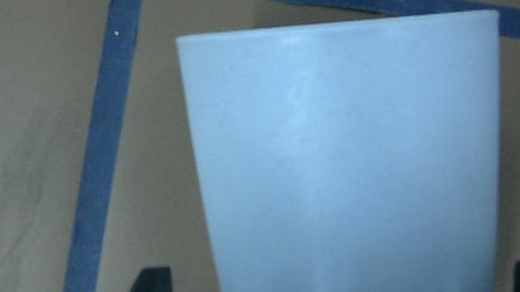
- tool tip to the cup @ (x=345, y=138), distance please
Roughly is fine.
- Approx. 6 centimetres.
